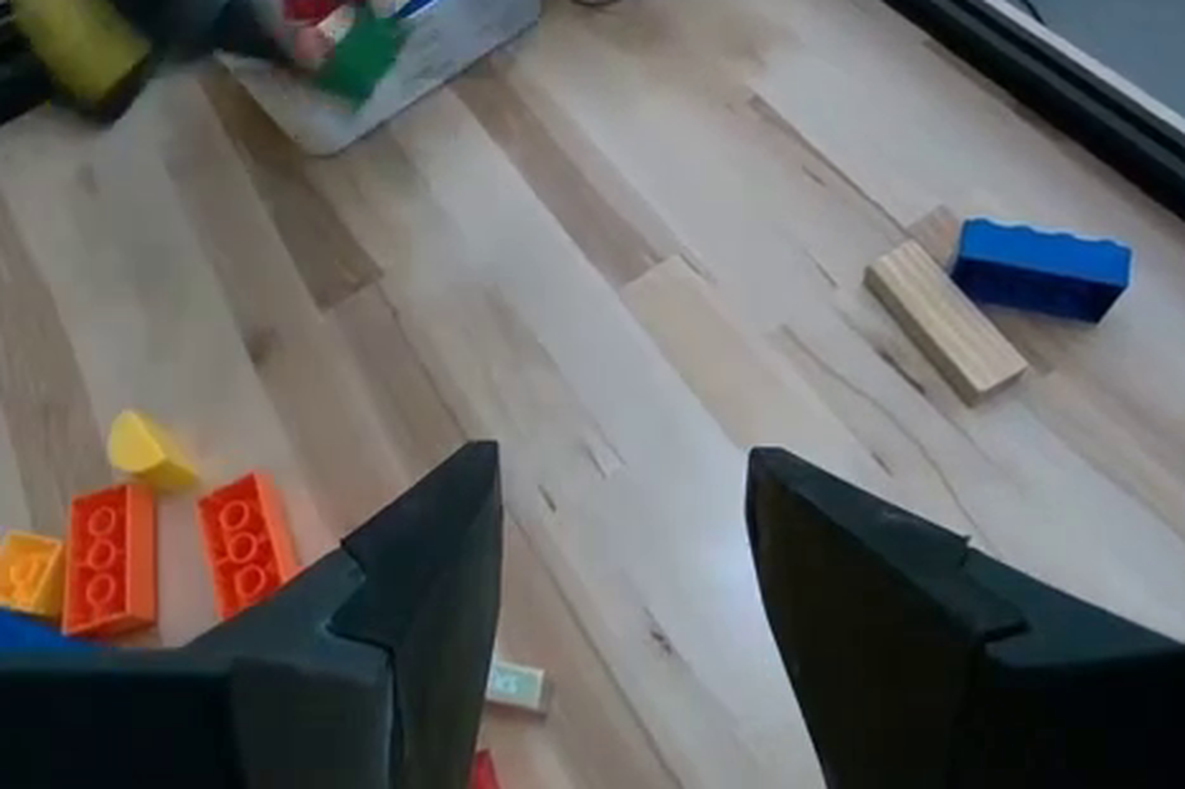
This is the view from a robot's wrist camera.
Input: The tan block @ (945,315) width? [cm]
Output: My estimate is 3 cm.
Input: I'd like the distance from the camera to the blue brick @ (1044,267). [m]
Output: I'd say 0.34 m.
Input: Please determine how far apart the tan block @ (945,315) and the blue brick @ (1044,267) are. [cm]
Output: 4 cm
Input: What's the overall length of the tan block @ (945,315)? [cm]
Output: Estimated 8 cm.
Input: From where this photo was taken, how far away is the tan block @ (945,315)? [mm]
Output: I'd say 354 mm.
